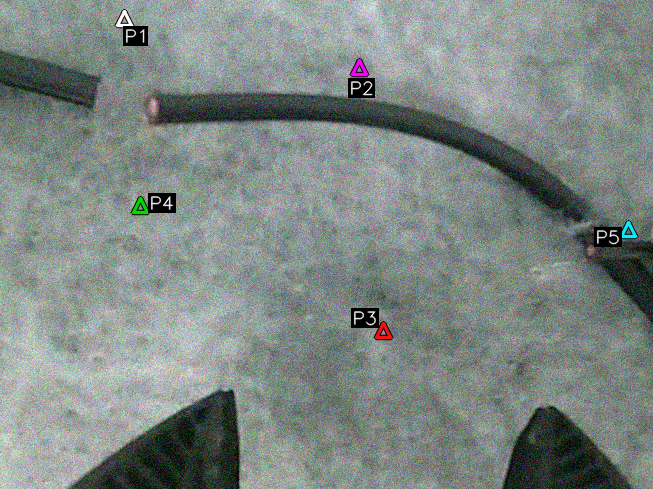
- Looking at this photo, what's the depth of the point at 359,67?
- Approx. 5.5in
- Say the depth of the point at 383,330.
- Approx. 5.5in
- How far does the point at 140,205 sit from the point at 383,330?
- Approx. 2.0in
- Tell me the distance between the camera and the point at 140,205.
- Approx. 5.4in
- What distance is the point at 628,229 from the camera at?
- Approx. 5.7in
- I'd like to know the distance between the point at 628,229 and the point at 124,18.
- Approx. 3.9in
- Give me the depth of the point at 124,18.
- Approx. 5.3in
